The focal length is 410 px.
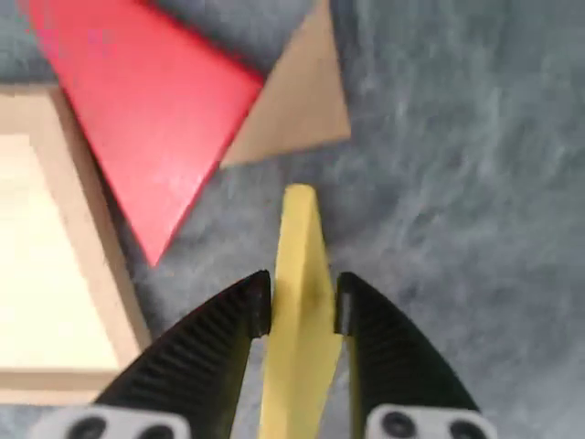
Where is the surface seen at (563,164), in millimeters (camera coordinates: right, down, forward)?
(77, -14, 116)

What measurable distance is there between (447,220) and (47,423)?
0.11 meters

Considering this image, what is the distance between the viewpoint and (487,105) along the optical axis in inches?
4.29

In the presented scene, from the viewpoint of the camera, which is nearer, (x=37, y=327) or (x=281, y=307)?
(x=281, y=307)

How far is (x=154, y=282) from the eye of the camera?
5.78 inches

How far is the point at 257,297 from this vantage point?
11.2cm

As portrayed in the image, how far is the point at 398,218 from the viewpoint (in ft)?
0.42

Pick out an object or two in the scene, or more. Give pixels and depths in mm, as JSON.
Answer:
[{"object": "red triangle", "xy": [147, 120], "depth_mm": 108}, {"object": "tan triangle", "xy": [292, 110], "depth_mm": 108}]

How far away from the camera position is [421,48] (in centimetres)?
10.3

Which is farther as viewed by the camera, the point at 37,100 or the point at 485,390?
the point at 485,390

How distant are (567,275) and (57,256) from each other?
168 mm

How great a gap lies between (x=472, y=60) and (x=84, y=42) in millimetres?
94

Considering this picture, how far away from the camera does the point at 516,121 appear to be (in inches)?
4.34

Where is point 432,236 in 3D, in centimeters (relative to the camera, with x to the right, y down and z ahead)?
(4.5, 0.7, 13.0)

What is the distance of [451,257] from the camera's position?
134mm

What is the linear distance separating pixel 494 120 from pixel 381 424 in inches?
3.23

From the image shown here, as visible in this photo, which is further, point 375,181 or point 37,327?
point 37,327

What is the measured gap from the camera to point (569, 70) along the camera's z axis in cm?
10.3
